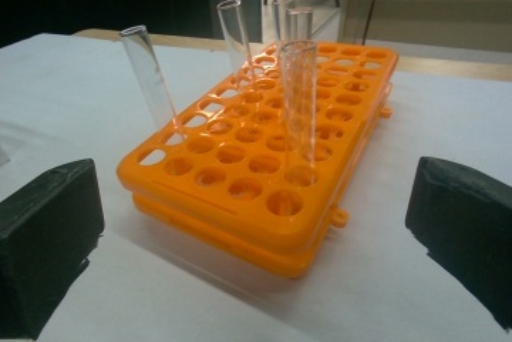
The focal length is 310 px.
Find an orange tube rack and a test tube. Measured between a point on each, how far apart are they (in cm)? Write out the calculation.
Orange tube rack: pixel (201, 174), depth ≈ 17.8 cm
Test tube: pixel (137, 40), depth ≈ 16.6 cm
Gap in the image plane ≈ 8.0 cm
Depth gap = 17.8 - 16.6 = 1.2 cm
Distance = √(gap in the image plane² + depth gap²) = √(8.0² + 1.2²) = 8.1 cm
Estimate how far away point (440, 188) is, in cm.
7.3
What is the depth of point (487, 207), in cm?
6.4
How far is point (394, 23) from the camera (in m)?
1.328
